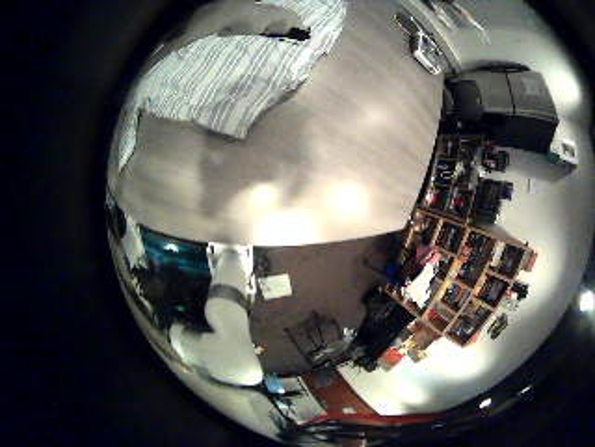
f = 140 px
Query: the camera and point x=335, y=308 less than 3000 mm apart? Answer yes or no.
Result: yes
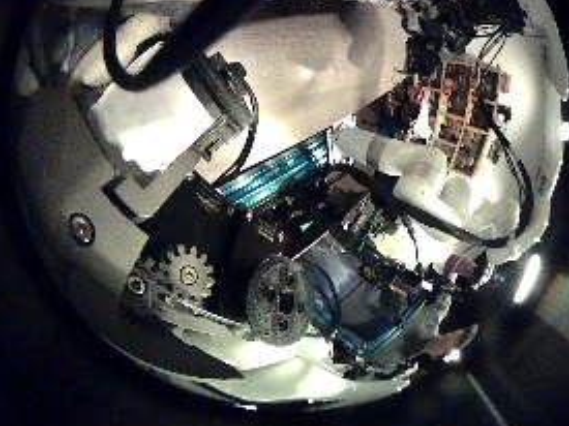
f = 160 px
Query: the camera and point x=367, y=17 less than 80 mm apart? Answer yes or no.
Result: no
